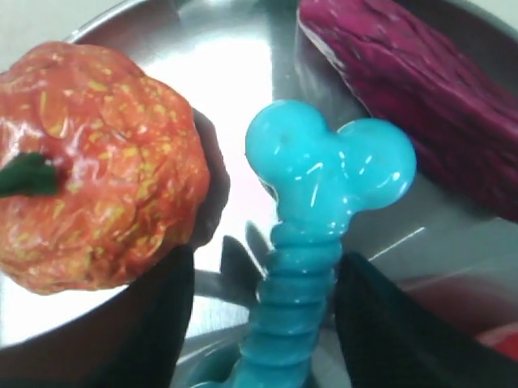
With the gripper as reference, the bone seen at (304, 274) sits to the right.
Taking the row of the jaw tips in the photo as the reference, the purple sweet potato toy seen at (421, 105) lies above it.
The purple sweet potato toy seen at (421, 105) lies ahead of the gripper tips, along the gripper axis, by 3 cm.
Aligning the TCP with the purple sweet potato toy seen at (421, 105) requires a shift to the right.
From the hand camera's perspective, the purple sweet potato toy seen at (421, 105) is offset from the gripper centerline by 5 cm up.
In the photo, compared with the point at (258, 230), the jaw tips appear lower.
